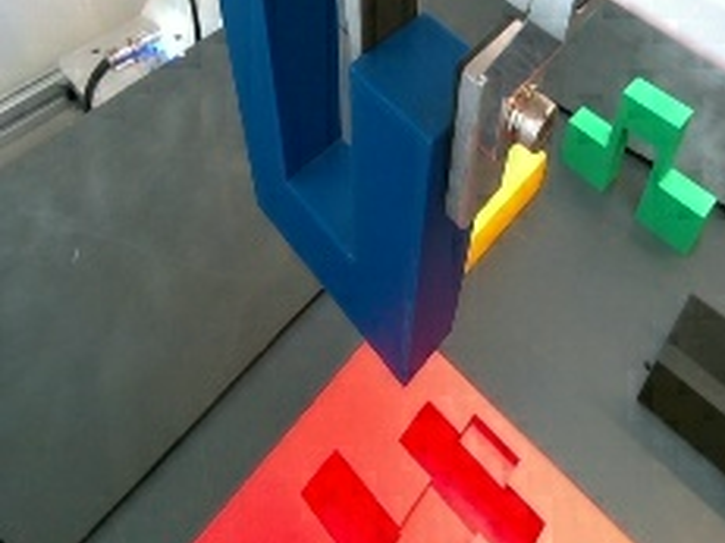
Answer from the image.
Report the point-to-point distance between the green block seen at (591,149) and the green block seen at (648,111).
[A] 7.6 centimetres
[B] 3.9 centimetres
A

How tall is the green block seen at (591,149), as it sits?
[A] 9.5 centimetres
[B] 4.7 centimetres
B

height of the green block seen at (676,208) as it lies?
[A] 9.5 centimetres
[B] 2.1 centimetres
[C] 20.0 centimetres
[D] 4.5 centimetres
D

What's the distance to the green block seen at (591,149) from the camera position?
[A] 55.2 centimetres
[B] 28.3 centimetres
A

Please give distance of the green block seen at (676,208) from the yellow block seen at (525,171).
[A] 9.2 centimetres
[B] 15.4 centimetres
B

